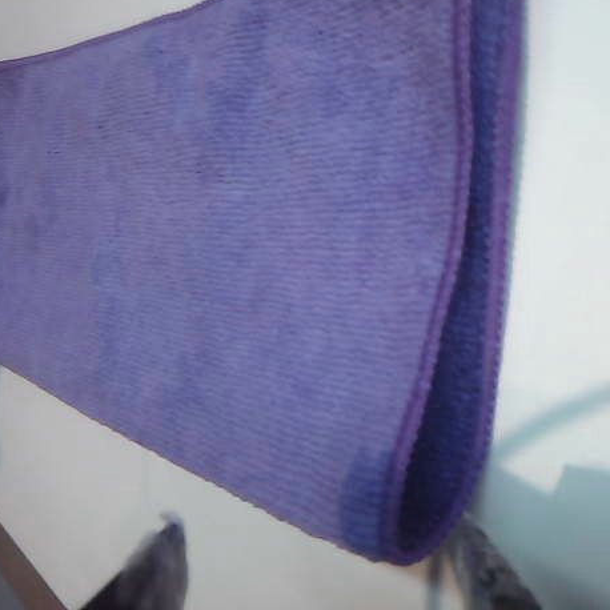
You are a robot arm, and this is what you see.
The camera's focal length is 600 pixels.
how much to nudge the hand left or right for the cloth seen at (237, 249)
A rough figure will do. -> Left by 4cm
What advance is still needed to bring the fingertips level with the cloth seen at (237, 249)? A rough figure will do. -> Approximately 10cm
